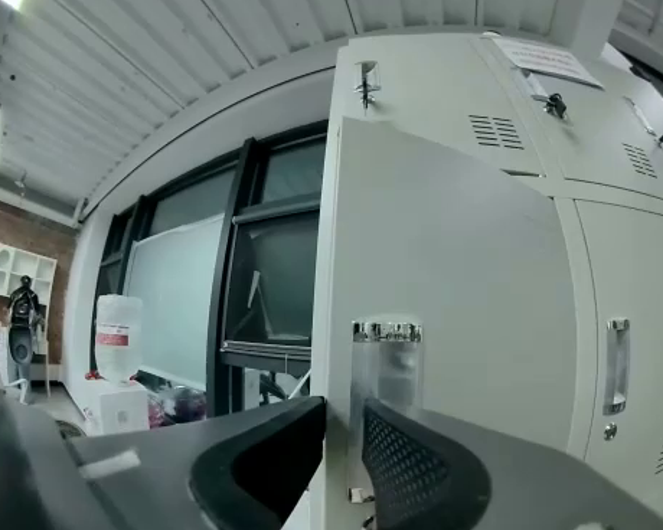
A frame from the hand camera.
> The door at [463, 298] — depth (cm)? Number only.
12.2
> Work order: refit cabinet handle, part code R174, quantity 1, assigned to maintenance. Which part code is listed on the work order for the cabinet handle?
The part code listed is R174.
> Estimate the distance from the camera to the surface at [464, 254]. (Unit: cm) Number only.
12.9
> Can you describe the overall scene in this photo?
A robot's dark gripper reaches toward a pale metal cabinet with several doors, one of which is swung open. To the left are dark-framed windows, a water bottle on a white stand and a dark humanoid figure near white shelves. A white ribbed ceiling stretches overhead.
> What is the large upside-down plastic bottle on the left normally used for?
It normally holds drinking water for a water dispenser.
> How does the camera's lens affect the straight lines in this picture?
The wide-angle lens makes straight lines look curved, especially along the ceiling and wall.
